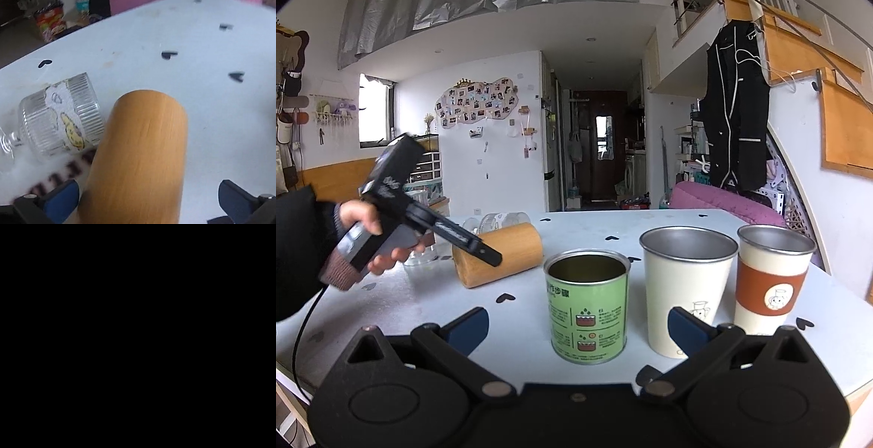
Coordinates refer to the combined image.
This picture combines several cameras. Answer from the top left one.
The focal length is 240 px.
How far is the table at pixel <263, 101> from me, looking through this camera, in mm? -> approx. 272 mm
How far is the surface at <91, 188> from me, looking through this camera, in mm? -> approx. 133 mm
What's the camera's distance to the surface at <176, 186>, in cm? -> approx. 13.7 cm
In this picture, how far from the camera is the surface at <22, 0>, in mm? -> approx. 3447 mm
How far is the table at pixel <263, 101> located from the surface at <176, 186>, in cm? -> approx. 19.8 cm
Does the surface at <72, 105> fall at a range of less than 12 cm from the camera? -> no
